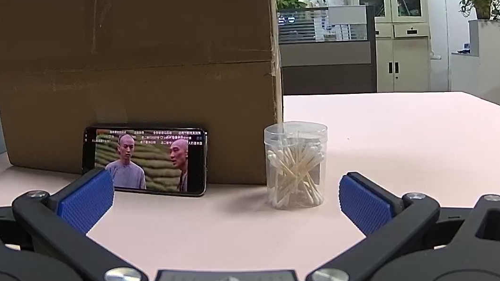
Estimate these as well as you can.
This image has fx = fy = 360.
Which way should the camera pan to bring the phone to the centre of the view, left or right?
Answer: left
If the camera pans left, does the phone leave the frame earlier or later than whatever is at the centre right now?
Answer: later
